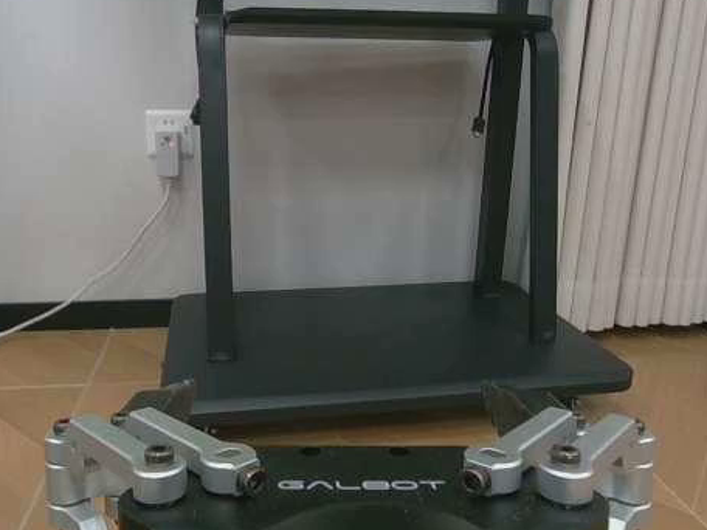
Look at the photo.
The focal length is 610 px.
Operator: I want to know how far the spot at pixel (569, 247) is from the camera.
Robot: 115.8 cm or so.
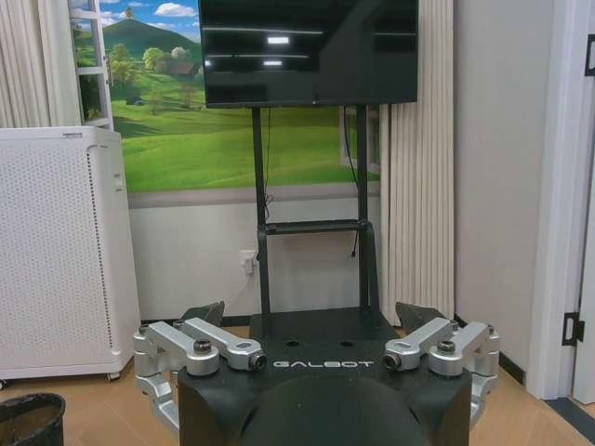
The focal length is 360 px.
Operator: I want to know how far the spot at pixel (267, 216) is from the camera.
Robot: 194.2 cm or so.
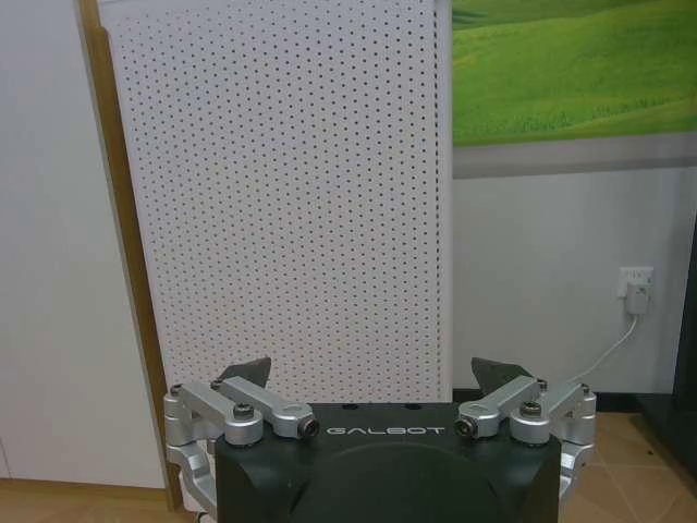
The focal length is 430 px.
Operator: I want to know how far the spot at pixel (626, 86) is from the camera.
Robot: 103.4 cm or so.
